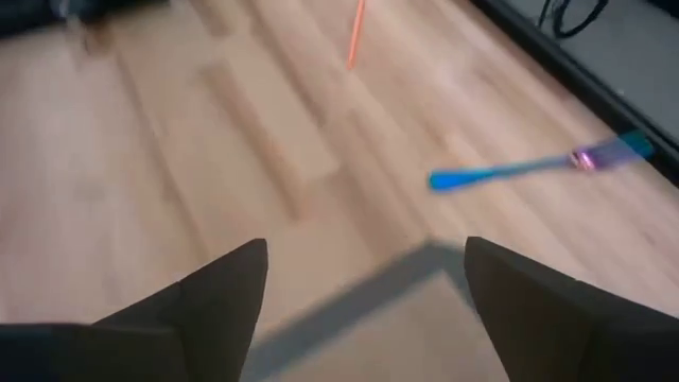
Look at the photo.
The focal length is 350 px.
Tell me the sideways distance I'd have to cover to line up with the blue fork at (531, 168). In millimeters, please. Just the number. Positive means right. 165
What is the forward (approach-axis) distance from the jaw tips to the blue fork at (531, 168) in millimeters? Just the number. 203
